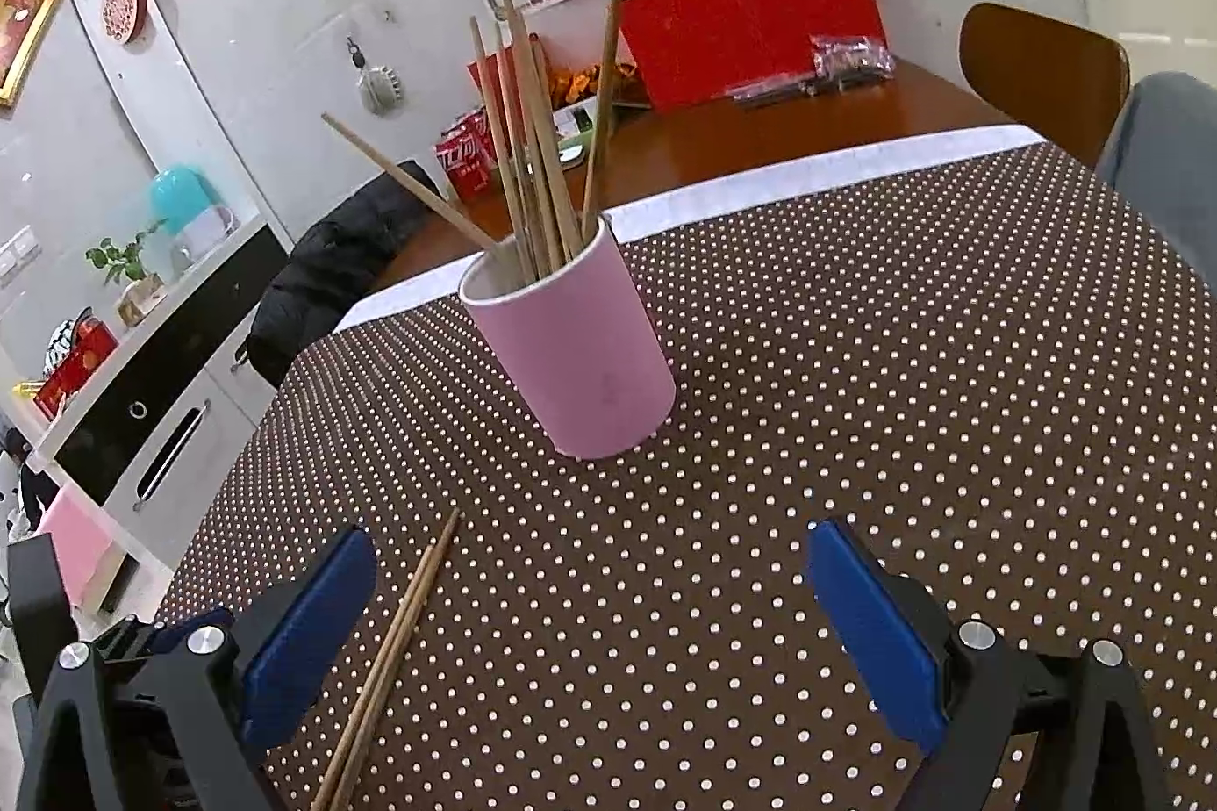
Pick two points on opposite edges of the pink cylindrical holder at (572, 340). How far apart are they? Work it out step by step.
Actual size ≈ 7.6 cm
Edge pixels: (506, 372), (645, 310)
Apparent size = sqrt((645 - 506)^2 + (372 - 310)^2) = 152 px
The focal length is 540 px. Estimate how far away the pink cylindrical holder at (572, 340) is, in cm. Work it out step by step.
Depth = focal length * actual size / apparent size = 540 * 7.6 / 152 = 27.0 cm
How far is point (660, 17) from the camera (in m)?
0.698
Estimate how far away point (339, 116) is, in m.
1.079
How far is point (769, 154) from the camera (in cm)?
52.0
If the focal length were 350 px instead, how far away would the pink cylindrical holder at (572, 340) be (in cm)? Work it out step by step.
Depth = focal length * actual size / apparent size = 350 * 7.6 / 152 = 17.5 cm
